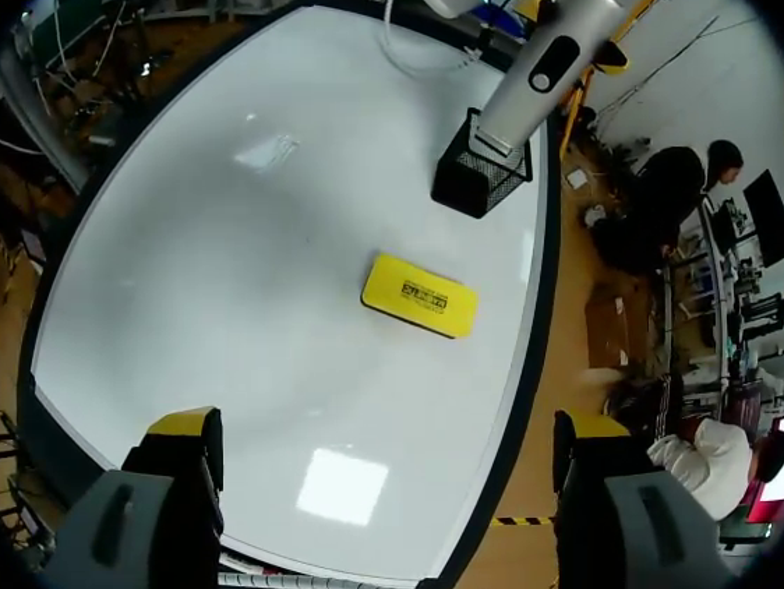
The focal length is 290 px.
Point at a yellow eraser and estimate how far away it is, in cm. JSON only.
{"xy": [401, 291], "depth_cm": 26.9}
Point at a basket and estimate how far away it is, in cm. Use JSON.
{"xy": [472, 182], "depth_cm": 34.0}
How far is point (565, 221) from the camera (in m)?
1.49
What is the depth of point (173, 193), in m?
0.26
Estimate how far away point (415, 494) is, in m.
0.24
